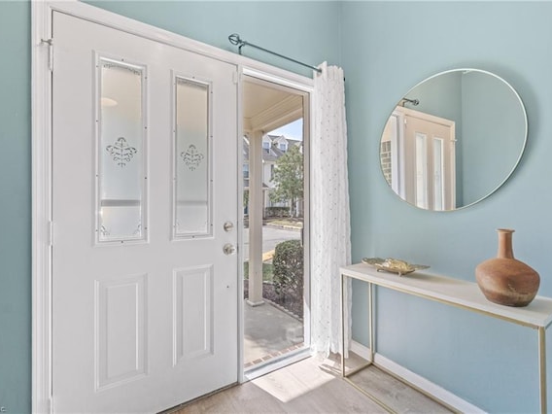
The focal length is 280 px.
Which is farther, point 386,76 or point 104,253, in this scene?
point 386,76

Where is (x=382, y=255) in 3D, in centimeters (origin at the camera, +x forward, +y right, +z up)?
(204, 77, -35)

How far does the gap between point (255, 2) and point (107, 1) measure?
2.98 ft

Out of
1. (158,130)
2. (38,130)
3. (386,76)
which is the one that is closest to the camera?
(38,130)

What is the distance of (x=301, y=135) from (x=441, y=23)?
1159mm

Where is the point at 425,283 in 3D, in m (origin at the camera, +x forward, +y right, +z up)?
(1.52, 0.81, -0.41)

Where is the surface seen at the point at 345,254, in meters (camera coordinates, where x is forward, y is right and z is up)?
(2.17, 0.54, -0.36)

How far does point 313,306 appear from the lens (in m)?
2.21

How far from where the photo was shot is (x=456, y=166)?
1592 millimetres

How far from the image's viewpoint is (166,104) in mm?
1601

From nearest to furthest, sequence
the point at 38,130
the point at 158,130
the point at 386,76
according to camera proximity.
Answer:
the point at 38,130 → the point at 158,130 → the point at 386,76

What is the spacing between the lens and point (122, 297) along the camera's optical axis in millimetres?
1498

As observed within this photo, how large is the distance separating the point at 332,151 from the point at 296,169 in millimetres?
451

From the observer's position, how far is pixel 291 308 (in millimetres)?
2712

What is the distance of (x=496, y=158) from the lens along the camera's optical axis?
1419mm

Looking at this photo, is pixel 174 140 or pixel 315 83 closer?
pixel 174 140

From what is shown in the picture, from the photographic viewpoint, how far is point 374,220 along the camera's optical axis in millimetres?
2088

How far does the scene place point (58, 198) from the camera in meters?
1.35

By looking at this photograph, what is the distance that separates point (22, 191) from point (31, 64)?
575mm

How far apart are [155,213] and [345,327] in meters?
1.53

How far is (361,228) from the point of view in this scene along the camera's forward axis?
220 centimetres

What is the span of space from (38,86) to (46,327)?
43.0 inches
